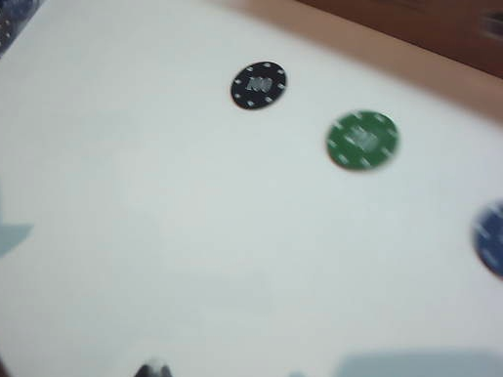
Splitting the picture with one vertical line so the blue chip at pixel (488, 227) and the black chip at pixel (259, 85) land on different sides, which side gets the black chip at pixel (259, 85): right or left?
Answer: Left
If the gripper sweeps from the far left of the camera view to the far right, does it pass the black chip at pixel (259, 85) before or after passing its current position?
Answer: After
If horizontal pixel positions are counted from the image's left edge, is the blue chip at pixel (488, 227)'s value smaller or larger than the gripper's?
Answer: Larger
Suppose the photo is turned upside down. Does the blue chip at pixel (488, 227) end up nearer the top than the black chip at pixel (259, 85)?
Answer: Yes
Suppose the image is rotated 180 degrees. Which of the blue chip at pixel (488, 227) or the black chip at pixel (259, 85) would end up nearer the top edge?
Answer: The blue chip
